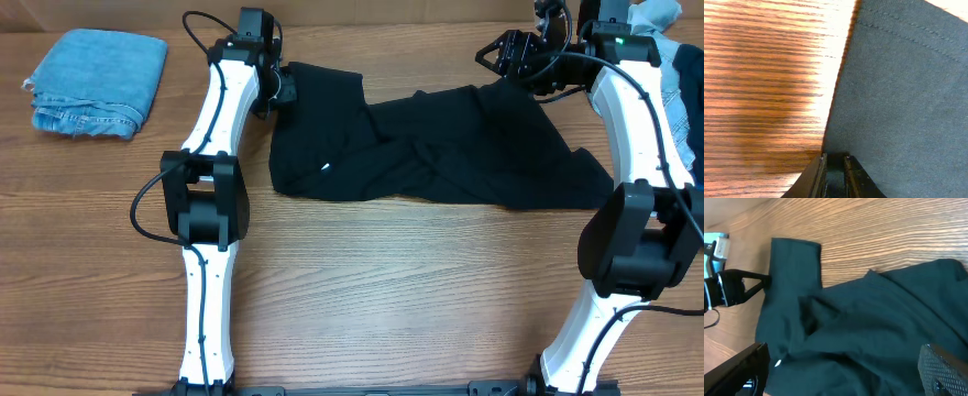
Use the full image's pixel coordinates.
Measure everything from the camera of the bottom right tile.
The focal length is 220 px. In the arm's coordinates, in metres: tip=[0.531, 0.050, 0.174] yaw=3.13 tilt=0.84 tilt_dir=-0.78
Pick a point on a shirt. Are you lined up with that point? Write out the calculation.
Shirt: at (899, 322)
Where the gripper would land if it went straight down: (946, 323)
Error right in the picture ≈ -0.055 m
Error up in the picture ≈ -0.003 m
Picture right, in the arm's axes = (cos(yaw), sin(yaw)) = (cos(3.13), sin(3.13)) = (-1.000, 0.012)
Picture up, in the arm's axes = (-sin(yaw), cos(yaw)) = (-0.012, -1.000)
Move = error right × picture right + error up × picture up = -0.055 × (-1.000, 0.012) + (-0.003) × (-0.012, -1.000) = (0.055, 0.002) m
Goal = tip + move = (0.531, 0.050) + (0.055, 0.002) = (0.586, 0.052) m
Length of the move = √(0.055² + 0.002²) = 0.055 m
Lined up (within 0.02 m)? 0.055 ≥ 0.02, so no
